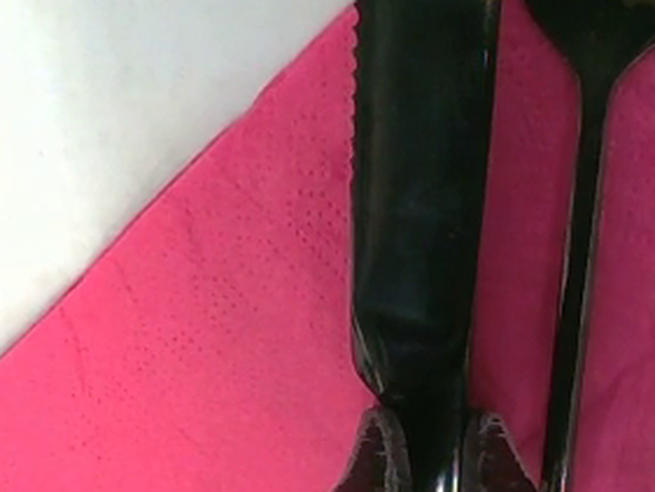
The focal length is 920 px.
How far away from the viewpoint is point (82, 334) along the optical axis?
174 millimetres

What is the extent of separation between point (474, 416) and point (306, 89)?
0.06 m

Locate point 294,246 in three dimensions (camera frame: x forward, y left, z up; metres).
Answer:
(0.151, 0.005, 0.000)

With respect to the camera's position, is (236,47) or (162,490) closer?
(236,47)

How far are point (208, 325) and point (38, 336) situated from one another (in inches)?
1.45

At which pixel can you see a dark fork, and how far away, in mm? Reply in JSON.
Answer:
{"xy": [609, 24], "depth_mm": 119}

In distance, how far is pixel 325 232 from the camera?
14.8 centimetres

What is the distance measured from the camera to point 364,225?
0.420 ft

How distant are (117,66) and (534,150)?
0.07 m

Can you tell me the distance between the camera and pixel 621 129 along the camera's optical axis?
12.4 centimetres

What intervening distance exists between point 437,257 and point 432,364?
0.054 ft

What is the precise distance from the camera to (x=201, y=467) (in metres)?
0.17

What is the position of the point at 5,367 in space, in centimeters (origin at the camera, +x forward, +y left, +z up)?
(18.4, 6.1, -2.4)

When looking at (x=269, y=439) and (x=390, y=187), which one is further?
(x=269, y=439)

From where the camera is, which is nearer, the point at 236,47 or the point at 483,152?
the point at 483,152

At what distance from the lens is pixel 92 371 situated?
0.18m

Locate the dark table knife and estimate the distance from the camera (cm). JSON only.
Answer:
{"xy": [423, 115], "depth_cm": 12.0}

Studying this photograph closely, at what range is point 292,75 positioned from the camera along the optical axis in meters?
0.14

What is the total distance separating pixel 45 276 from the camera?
0.17 metres
